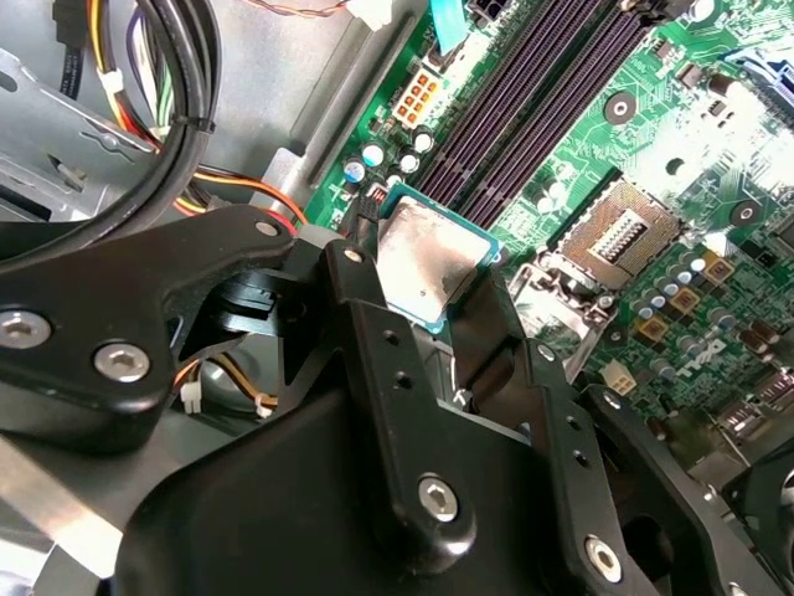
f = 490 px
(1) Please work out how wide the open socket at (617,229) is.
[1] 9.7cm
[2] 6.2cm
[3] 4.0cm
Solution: [3]
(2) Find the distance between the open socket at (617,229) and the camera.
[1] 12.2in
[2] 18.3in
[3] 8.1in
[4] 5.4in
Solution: [3]
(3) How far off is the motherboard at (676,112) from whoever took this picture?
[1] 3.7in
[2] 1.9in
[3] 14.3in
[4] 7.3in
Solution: [4]
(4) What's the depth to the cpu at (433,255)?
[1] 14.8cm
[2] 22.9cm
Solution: [1]
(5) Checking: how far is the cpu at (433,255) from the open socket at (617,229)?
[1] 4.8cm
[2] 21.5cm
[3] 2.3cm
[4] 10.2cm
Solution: [4]
